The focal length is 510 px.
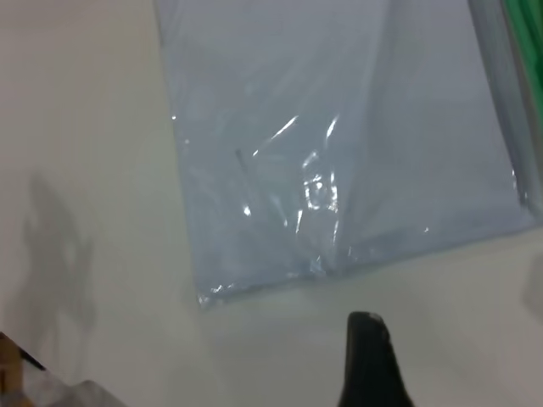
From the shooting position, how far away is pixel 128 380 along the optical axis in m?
0.406

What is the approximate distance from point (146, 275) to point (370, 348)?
298 mm

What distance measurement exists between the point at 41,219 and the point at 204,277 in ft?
0.756

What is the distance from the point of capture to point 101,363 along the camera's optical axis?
43.3 centimetres

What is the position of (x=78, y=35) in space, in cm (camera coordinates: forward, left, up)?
(43.2, 15.6, 14.4)

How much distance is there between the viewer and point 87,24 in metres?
0.421

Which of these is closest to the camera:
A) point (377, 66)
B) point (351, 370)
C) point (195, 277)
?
point (351, 370)

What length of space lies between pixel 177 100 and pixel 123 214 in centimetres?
10.5

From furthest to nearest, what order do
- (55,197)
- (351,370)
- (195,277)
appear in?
(55,197) → (195,277) → (351,370)

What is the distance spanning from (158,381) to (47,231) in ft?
0.634

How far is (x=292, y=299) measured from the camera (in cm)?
28.6

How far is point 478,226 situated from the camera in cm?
21.2

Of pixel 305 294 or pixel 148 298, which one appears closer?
pixel 305 294

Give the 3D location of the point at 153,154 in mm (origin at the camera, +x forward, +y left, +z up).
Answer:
(368, 81, 38)

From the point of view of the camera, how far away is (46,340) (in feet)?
1.644

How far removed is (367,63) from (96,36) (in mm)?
255

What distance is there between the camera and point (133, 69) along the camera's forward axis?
0.381 m

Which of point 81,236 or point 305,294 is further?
point 81,236

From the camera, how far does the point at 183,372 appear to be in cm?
35.6

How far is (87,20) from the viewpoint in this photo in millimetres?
421

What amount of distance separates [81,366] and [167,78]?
10.51 inches

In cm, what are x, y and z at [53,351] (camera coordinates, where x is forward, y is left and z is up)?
(49.2, 20.2, -13.6)
